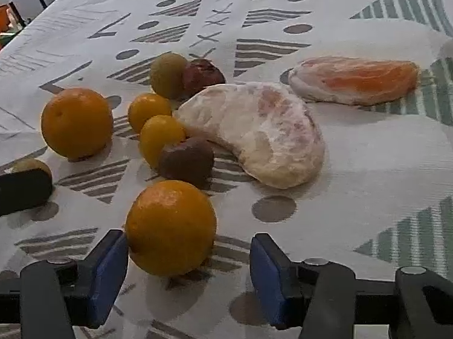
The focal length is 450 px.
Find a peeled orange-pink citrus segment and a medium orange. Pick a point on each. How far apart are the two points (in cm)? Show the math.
Peeled orange-pink citrus segment: at (356, 79), depth ≈ 20.6 cm
Medium orange: at (170, 227), depth ≈ 16.1 cm
Offset in the image plane ≈ 10.6 cm
Depth offset = 20.6 - 16.1 = 4.5 cm
Straight-line distance = √(offset in the image plane² + depth offset²) = √(10.6² + 4.5²) = 11.5 cm
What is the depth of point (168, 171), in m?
0.209
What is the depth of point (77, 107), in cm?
24.7
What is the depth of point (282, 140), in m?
0.196
